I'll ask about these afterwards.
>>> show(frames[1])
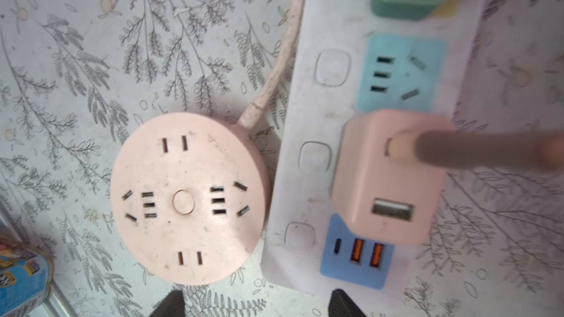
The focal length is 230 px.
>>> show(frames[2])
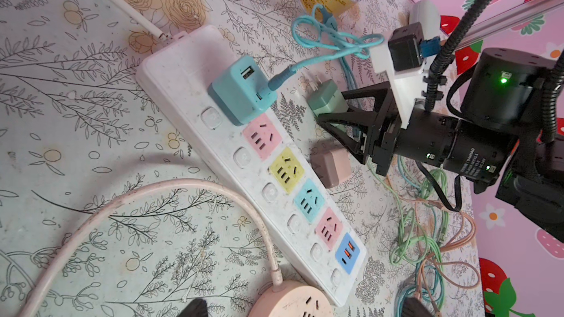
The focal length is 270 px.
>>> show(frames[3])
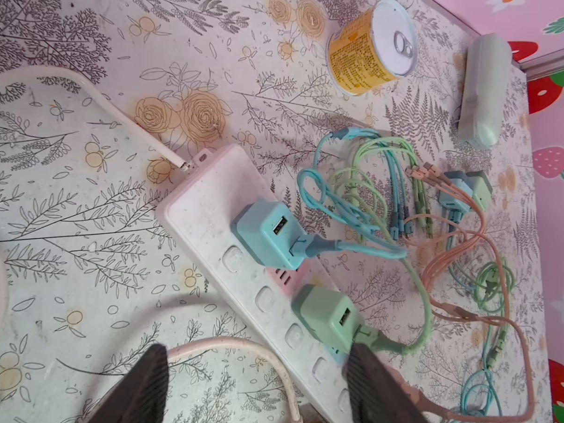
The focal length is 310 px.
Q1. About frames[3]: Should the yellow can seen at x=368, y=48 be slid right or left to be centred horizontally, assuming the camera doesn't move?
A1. left

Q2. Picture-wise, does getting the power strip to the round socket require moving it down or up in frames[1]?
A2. down

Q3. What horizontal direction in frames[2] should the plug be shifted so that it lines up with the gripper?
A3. right

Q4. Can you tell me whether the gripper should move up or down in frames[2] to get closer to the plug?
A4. up

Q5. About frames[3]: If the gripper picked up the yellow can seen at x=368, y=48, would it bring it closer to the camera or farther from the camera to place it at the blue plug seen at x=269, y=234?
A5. closer

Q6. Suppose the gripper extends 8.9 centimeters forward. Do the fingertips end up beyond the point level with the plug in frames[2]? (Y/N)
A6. N.

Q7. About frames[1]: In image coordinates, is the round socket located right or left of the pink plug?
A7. left

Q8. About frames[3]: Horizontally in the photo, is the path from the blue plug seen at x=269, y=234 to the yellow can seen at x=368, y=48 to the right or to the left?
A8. right

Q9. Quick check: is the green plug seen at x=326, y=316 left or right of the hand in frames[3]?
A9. right

